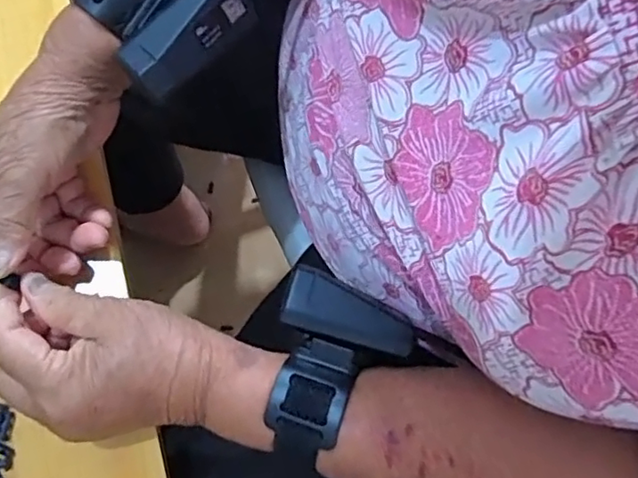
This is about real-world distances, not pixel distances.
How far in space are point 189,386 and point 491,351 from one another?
143 mm

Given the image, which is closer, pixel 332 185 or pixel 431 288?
pixel 431 288

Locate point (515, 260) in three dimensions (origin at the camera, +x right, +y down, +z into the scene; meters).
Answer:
(0.067, 0.007, 0.229)

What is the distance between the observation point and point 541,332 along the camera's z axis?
233 millimetres

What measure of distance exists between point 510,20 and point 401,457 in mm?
189

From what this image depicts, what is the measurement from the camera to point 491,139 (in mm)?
235

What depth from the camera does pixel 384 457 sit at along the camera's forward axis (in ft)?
0.961

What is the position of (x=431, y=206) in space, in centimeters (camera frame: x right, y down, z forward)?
(4.5, -1.4, 26.7)

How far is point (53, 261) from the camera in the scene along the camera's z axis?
341 mm

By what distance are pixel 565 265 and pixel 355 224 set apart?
0.456 ft

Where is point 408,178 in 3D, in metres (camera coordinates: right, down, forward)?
(0.036, -0.026, 0.272)

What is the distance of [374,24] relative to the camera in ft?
0.880

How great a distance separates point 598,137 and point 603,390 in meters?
0.092

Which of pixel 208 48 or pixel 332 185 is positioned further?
pixel 332 185

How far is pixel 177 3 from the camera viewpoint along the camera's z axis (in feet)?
0.949

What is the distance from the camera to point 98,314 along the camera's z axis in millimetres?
308

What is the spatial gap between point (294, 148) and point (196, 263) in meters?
0.504

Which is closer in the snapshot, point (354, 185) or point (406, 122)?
point (406, 122)

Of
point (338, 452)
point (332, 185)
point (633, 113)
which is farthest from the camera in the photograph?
point (332, 185)

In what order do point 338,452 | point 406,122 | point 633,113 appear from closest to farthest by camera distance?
point 633,113, point 406,122, point 338,452

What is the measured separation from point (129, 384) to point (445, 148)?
0.602 feet

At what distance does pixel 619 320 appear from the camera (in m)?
0.213

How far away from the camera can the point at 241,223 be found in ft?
2.879
